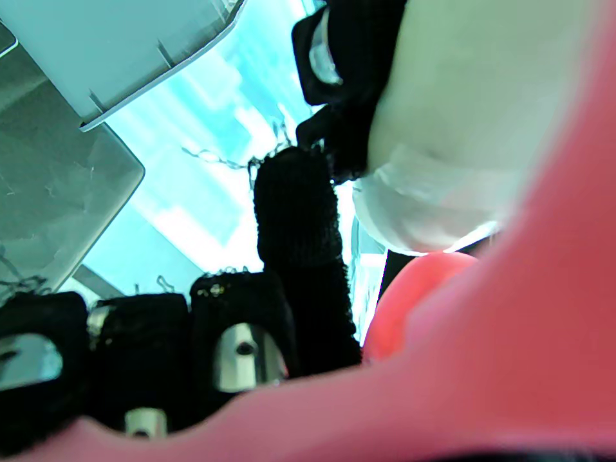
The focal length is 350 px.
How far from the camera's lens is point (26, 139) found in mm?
372

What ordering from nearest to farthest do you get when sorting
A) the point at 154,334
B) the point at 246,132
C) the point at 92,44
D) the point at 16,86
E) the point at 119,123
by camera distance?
1. the point at 154,334
2. the point at 92,44
3. the point at 16,86
4. the point at 119,123
5. the point at 246,132

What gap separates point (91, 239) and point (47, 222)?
5.4 centimetres

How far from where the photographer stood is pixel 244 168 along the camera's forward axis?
0.65 meters

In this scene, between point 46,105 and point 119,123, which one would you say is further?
point 119,123

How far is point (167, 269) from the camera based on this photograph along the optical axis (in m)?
0.50

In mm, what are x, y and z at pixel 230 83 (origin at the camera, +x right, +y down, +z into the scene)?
(-150, -282, 661)

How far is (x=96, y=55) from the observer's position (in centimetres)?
28.2

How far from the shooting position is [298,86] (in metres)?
0.82

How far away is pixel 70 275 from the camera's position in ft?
1.29

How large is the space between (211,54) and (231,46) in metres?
0.06

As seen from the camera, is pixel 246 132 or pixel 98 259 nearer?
pixel 98 259

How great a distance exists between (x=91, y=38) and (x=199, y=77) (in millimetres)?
352

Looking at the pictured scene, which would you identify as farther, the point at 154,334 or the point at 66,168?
the point at 66,168

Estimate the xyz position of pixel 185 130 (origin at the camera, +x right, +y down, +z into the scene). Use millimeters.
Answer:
(-204, -167, 561)

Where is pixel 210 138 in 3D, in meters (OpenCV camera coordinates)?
(-0.171, -0.162, 0.601)

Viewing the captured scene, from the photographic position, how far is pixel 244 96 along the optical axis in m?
0.69

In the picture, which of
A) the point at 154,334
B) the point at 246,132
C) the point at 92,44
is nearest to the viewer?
the point at 154,334

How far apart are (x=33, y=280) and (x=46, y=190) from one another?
10.8 cm

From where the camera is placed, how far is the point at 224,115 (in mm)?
636

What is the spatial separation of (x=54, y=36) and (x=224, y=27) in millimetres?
147

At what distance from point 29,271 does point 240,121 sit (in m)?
0.44

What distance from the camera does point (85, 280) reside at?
409 mm
